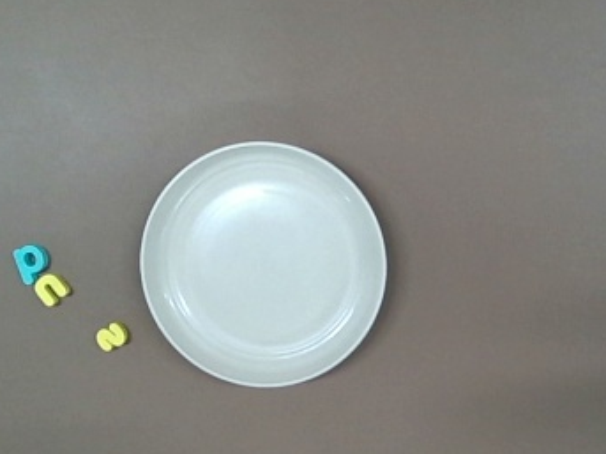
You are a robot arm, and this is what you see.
Compute the norm of the vector from the spot at pixel (458, 195) to the spot at pixel (269, 306).
[A] 181 mm
[B] 270 mm
A
is the spot at pixel (20, 269) closer than 300 mm to the camera
[A] No
[B] Yes
A
Range to the spot at pixel (382, 16)?
[A] 256 mm
[B] 549 mm
B
Along the viewing direction, how far away is the spot at pixel (269, 306)?
[A] 310 mm
[B] 573 mm
B
